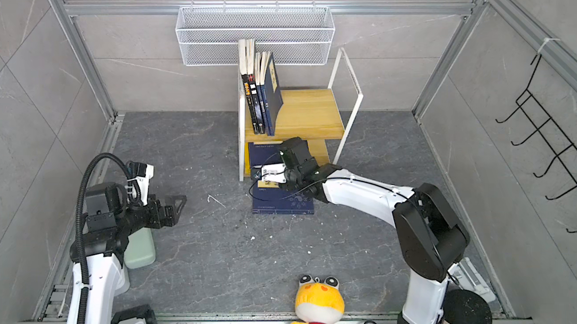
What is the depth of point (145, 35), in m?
1.028
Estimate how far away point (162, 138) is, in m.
1.159
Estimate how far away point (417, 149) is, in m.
1.135
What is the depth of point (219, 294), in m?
0.822
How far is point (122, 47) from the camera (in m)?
1.059
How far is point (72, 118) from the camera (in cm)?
101.6
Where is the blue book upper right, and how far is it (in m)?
(261, 58), 0.816 m
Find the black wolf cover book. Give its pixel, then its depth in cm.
(255, 93), 77.7 cm
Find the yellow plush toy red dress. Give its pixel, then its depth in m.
(319, 303), 0.736 m
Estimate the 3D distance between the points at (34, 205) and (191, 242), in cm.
40.4
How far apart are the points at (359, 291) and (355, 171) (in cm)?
37.7
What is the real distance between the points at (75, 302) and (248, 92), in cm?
52.9
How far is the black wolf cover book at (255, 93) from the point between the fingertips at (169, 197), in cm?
33.4
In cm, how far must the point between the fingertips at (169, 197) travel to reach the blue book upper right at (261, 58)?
42.0
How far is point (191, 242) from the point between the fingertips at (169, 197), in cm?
18.1
